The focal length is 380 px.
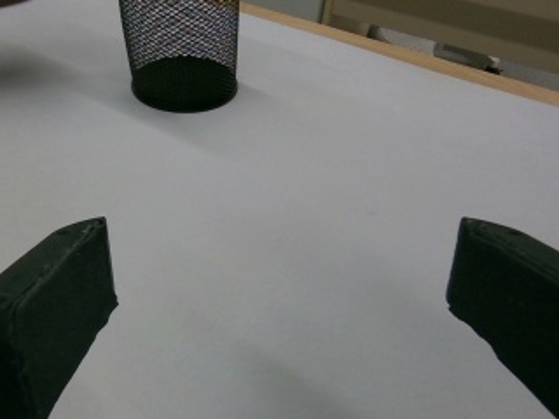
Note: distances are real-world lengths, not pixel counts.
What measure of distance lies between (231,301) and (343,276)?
54mm

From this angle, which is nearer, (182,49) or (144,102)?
(182,49)

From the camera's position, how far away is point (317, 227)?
0.201 metres

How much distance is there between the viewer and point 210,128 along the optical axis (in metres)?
0.256

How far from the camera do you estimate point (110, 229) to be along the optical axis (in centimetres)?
18.2

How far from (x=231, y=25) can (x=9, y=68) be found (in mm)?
188

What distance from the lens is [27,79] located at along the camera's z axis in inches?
10.91

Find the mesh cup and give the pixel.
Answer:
(182, 53)

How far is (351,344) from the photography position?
0.513 ft

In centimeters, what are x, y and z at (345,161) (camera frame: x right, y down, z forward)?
(4.1, -3.1, 24.6)

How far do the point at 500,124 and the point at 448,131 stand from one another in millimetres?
49

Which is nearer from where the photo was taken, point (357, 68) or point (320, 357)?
point (320, 357)

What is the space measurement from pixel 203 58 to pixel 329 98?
0.352ft

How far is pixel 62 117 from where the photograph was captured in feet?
0.803

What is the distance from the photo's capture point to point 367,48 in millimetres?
450

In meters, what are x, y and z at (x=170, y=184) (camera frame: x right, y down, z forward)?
(-0.062, -0.014, 0.211)

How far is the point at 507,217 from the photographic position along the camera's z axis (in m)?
0.225

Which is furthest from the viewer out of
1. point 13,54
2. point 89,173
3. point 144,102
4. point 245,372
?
point 13,54
